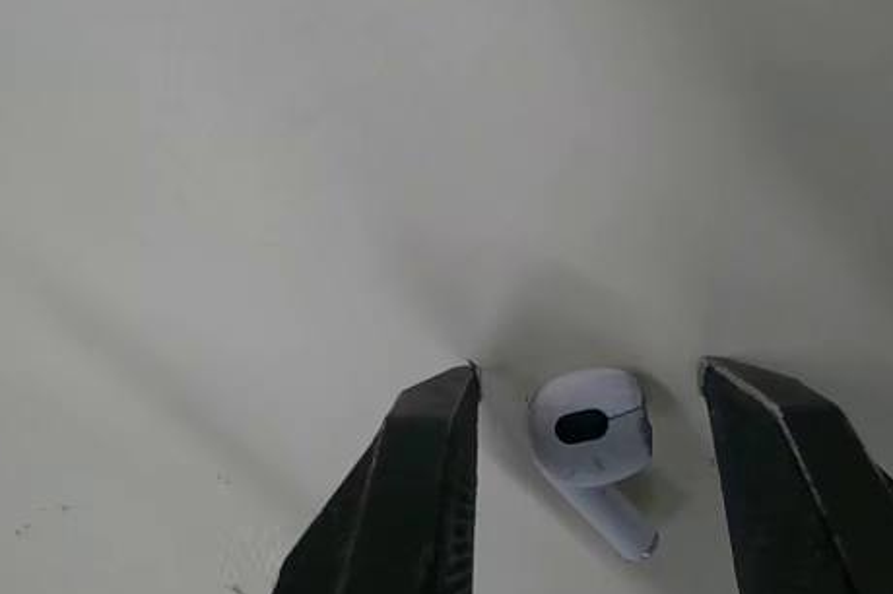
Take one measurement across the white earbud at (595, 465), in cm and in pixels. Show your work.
Physical span: about 1.4 cm
Edges: (542, 469), (647, 463)
Span in pixels = sqrt((647 - 542)^2 + (469 - 463)^2) = 105 px
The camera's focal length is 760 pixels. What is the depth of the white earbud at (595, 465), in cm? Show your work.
Distance from the camera = focal length * physical span / span in pixels = 760 * 1.4 / 105 = 10.1 cm
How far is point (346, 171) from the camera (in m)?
0.100
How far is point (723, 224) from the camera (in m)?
0.095
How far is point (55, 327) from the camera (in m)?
0.123
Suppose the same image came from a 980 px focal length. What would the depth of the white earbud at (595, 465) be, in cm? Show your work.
Distance from the camera = focal length * physical span / span in pixels = 980 * 1.4 / 105 = 13.1 cm
